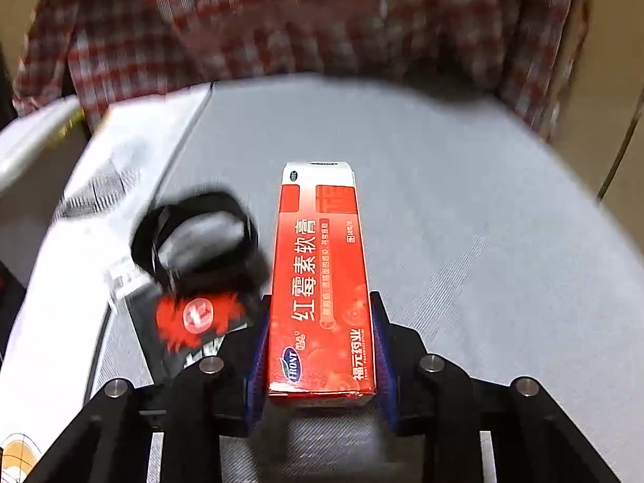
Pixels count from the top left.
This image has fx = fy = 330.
Query: Can you estimate how wide the red box at pixel (x=321, y=336) actually is (centimeters)? Return JSON.
Result: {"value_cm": 3.2}
Query: I want to know how far the red box at pixel (x=321, y=336) is from the camera. [centimeters] Return JSON.
Result: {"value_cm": 9.6}
